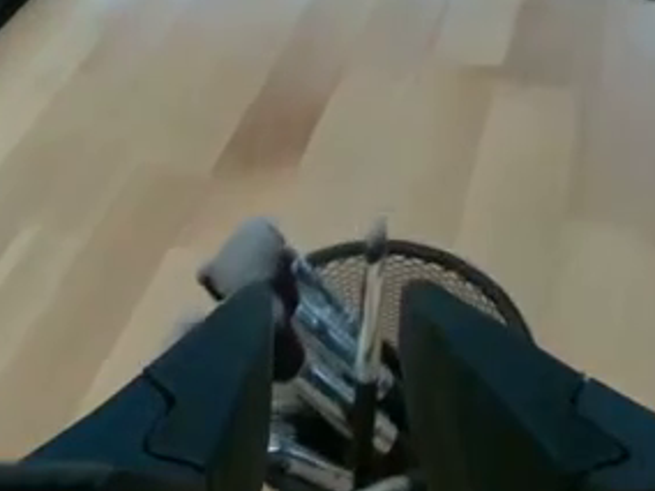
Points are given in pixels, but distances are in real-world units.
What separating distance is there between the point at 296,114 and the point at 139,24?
0.584ft

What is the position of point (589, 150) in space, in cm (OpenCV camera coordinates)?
(13.6, -5.0, 40.4)

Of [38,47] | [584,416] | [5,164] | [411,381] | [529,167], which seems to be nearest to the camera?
[584,416]

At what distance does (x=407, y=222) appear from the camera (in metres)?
0.39

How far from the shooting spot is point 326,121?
44.6 centimetres

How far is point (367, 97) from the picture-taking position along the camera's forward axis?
1.490ft

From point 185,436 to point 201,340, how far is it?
2.2cm

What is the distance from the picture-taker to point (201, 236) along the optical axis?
39.6 cm

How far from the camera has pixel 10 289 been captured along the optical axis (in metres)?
0.39

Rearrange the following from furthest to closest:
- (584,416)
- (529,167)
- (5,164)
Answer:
1. (5,164)
2. (529,167)
3. (584,416)

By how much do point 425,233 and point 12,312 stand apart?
21.5cm

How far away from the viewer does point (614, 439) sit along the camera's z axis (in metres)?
0.07

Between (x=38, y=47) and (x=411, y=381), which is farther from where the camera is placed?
(x=38, y=47)

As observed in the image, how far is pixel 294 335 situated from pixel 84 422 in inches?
5.71

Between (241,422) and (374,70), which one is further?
(374,70)

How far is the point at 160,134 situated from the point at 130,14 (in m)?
0.16

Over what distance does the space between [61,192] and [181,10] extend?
196 mm

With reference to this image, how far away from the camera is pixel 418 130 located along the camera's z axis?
1.409 ft

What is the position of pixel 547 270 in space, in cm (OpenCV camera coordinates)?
(10.0, 1.1, 35.7)

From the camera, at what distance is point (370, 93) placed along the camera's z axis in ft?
1.50

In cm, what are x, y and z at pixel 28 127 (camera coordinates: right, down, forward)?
(-20.0, -7.8, 47.8)

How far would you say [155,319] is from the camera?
363mm
